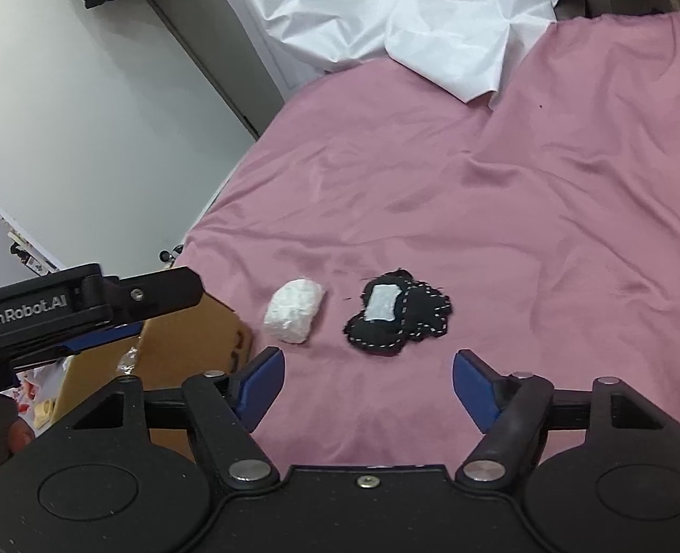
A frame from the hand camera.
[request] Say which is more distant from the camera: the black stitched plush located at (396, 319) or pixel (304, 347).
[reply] Pixel (304, 347).
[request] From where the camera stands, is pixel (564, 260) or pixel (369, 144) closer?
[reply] Pixel (564, 260).
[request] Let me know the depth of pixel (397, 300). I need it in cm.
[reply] 25cm.
